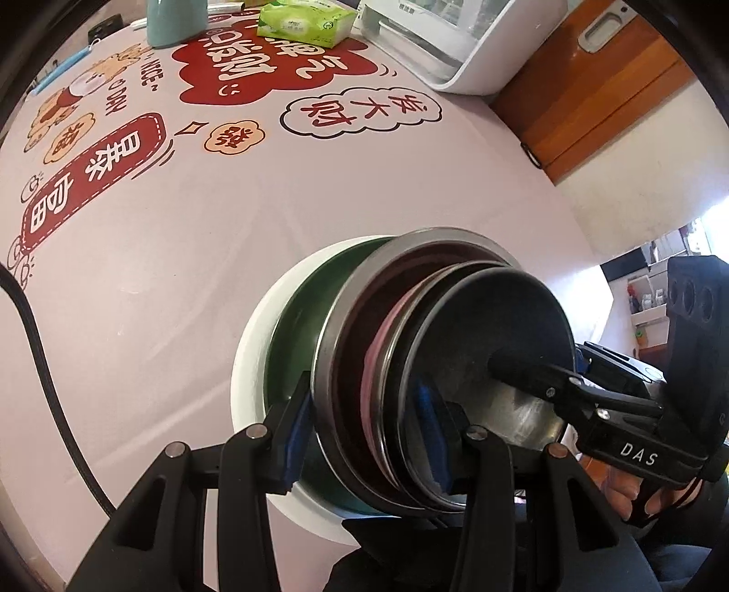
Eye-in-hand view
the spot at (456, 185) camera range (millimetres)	260
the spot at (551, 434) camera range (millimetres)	119
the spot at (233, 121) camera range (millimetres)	205
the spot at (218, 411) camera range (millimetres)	153
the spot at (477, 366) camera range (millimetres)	136
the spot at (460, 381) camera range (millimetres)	134
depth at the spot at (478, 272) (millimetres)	114
